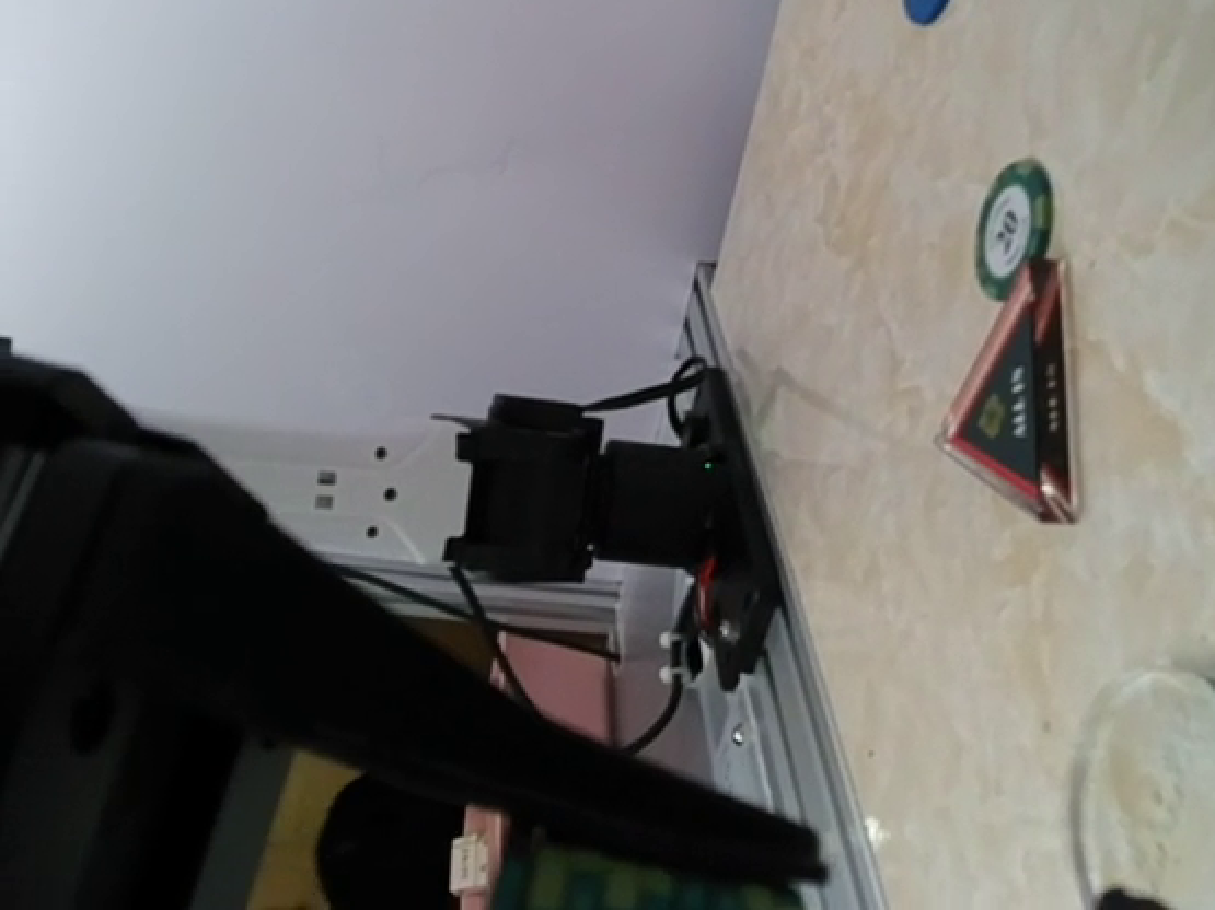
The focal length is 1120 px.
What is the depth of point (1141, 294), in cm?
24.3
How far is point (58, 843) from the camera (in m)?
0.096
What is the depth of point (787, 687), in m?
0.448
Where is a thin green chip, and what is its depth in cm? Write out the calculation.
Location: (1019, 208)
Edge pixels: (1003, 299), (1026, 161)
Size in pixels = √((1026 - 1003)² + (299 - 161)²) = 140 px
Physical size ≈ 3.9 cm
Depth = focal length × physical size / size in pixels = 1120 × 3.9 / 140 = 31.2 cm
